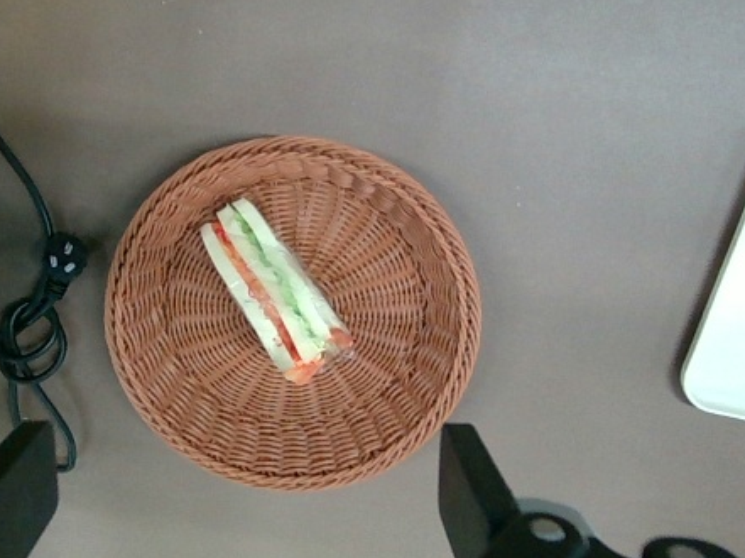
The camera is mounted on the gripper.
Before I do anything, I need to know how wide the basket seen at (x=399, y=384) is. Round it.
about 12 inches

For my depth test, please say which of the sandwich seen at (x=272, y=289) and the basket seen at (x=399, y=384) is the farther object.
the basket

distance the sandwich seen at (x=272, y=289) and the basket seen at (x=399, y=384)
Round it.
about 7 inches

